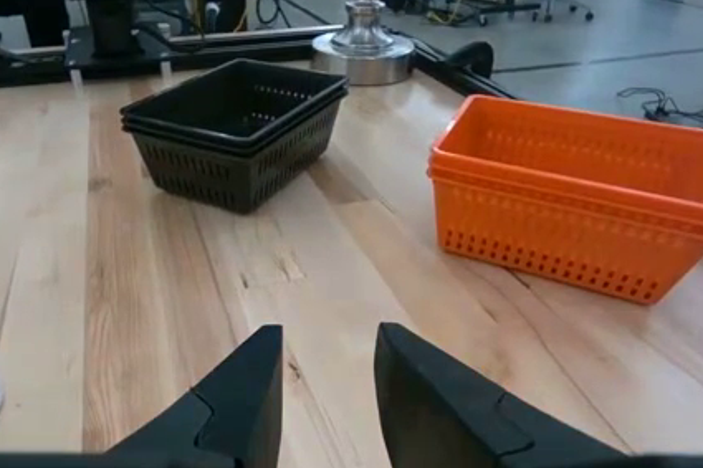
### From the tips of the fingers, how far is it to the black basket at 224,169?
around 26.8cm

